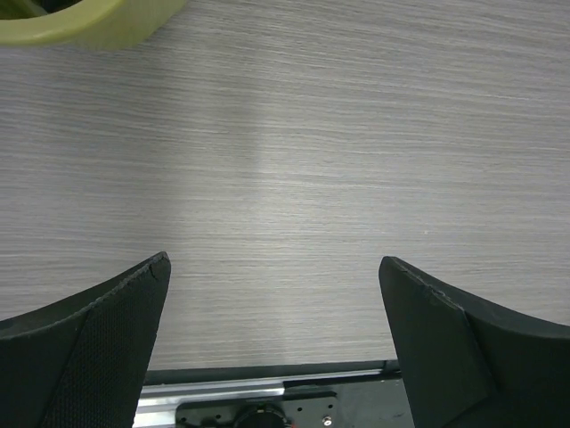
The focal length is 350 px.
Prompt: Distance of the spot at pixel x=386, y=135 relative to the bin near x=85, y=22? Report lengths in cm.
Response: 28.3 cm

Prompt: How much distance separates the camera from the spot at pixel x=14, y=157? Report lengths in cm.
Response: 30.9 cm

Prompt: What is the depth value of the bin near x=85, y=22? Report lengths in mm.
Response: 158 mm

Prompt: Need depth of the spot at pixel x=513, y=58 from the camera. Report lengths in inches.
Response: 14.4 in

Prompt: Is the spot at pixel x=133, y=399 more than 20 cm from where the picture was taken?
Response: Nope

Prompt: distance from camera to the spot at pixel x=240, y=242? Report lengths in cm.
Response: 36.7 cm

